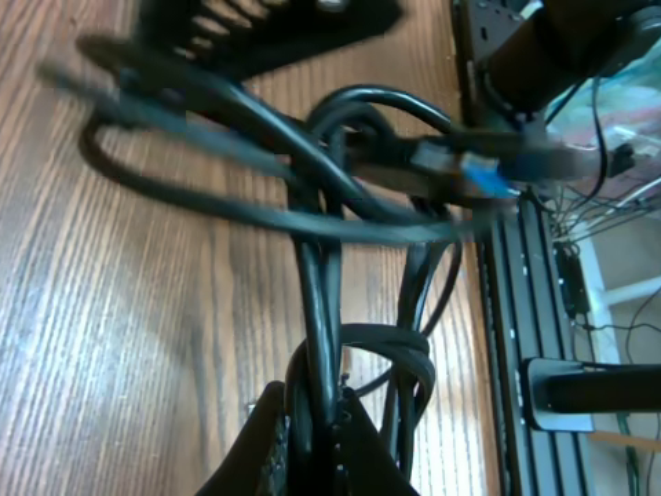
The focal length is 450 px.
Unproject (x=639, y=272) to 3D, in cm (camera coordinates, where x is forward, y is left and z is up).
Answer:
(175.2, -119.8, -9.3)

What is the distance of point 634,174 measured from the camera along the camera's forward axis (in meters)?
1.522

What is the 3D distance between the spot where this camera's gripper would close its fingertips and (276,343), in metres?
0.177

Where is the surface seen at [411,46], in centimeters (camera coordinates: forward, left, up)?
(40.4, -7.2, 18.2)

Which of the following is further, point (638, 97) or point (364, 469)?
point (638, 97)

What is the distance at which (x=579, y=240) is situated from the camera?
1.628 m

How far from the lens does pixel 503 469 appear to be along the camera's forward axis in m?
0.293

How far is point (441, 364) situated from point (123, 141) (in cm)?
25.2

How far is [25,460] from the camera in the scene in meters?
0.205

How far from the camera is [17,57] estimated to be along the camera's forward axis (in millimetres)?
267

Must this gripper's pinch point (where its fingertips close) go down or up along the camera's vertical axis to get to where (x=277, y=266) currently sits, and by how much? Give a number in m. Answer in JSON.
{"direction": "up", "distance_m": 0.022}

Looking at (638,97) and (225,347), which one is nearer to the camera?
(225,347)

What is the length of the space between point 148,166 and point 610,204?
1250mm

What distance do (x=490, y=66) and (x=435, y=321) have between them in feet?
0.717

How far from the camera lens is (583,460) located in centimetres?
30.1

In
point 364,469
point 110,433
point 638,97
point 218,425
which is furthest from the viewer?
point 638,97

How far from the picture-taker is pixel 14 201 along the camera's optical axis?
24.0 cm

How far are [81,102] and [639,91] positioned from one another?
4.528 feet

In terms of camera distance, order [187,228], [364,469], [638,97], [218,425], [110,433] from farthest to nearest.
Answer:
1. [638,97]
2. [187,228]
3. [218,425]
4. [110,433]
5. [364,469]

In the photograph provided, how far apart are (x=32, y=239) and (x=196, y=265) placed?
3.44 inches

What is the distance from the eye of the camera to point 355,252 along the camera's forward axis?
1.017 ft

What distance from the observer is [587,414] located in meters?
0.304

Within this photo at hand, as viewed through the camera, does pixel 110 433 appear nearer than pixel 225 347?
Yes

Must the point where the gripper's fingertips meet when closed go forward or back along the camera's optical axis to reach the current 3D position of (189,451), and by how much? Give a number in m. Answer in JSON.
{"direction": "forward", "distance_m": 0.137}

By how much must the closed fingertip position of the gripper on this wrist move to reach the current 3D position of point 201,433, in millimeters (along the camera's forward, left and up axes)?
(142, 66, -65)

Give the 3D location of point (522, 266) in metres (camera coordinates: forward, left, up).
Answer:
(0.338, -0.143, -0.014)

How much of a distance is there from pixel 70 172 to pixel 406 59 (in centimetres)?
28.6
